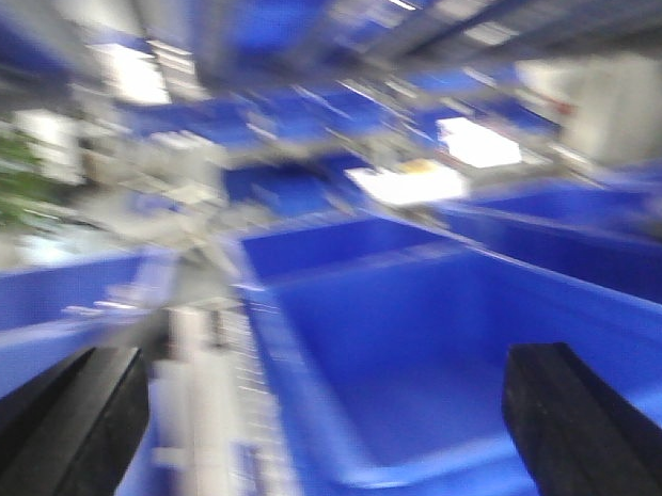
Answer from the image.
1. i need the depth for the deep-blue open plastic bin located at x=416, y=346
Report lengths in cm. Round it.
75 cm
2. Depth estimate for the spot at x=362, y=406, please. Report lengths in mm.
685 mm
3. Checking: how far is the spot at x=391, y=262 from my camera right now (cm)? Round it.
72 cm
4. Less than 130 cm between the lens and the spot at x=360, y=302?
yep
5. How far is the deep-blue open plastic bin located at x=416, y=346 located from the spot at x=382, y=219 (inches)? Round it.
16 in
